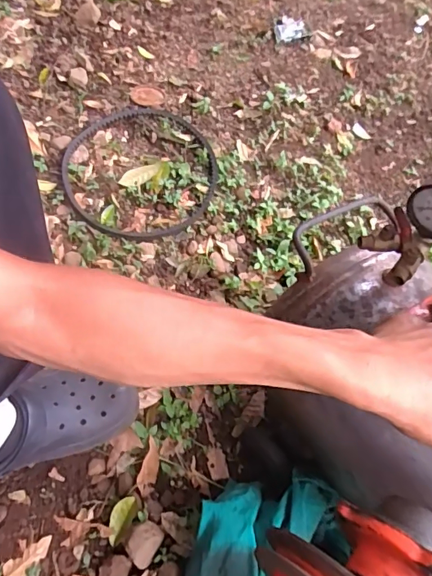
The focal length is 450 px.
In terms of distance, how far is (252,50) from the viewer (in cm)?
119.2

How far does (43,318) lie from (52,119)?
785mm

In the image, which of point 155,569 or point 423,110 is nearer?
point 155,569

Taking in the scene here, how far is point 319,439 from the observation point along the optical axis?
505 mm

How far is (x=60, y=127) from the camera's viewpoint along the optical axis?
0.922m

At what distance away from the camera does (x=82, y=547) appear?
21.38 inches

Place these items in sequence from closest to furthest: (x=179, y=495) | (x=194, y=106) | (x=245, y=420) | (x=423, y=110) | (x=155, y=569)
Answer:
(x=155, y=569)
(x=179, y=495)
(x=245, y=420)
(x=194, y=106)
(x=423, y=110)

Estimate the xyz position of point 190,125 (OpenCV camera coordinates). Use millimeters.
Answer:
(-67, -368, 985)

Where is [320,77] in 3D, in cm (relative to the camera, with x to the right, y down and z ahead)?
(25.4, -54.4, 116.2)

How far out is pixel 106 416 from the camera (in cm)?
56.0

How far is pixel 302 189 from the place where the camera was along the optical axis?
36.72 inches

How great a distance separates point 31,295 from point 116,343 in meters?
0.066

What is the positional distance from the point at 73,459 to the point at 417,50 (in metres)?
1.374

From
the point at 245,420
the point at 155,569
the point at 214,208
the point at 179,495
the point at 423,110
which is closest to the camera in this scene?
the point at 155,569

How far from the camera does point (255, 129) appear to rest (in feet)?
3.367

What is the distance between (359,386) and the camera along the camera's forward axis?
305 millimetres

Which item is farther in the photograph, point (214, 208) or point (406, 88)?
point (406, 88)

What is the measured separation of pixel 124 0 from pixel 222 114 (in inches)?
22.44

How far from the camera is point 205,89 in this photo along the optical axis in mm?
1079

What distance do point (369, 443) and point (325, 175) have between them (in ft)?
2.070

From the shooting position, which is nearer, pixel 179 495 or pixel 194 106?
pixel 179 495

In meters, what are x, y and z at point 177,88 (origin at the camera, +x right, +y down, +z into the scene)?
(-0.103, -0.491, 1.064)

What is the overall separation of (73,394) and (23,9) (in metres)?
1.146
